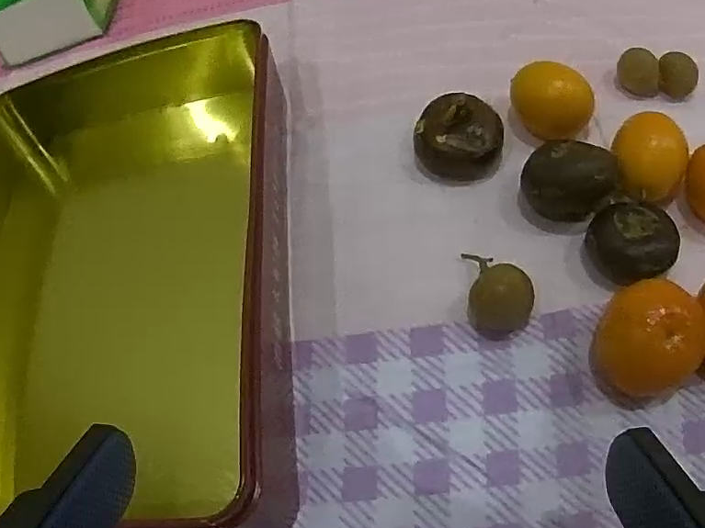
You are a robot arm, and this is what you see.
For the orange fruit located at (650, 342) to end up at the small brown round fruit located at (456, 134), does it shift right or left?
Options: right | left
=> left
To reach the orange fruit located at (650, 342) in this image, which way should the dark fruit located at (630, 238) go vertically?
Options: down | up
=> down
Quick one: the small brown round fruit located at (456, 134) wider than 2 centimetres?
Options: No | Yes
=> Yes
For moving the orange fruit located at (650, 342) to the small brown round fruit located at (456, 134), state the direction in the image: up or down.
Options: up | down
=> up
Which way, right or left, should the dark fruit located at (630, 238) be shifted to be centred horizontally in the image?
Options: right | left
=> left
